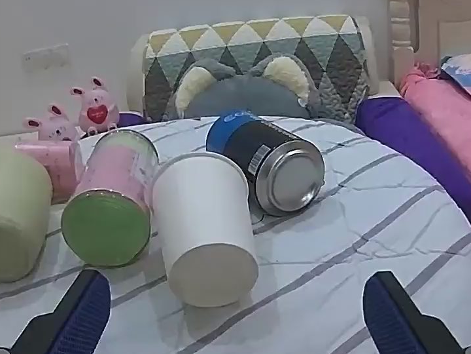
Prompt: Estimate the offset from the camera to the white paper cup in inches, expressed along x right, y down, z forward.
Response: (-0.8, 0.5, 9.7)

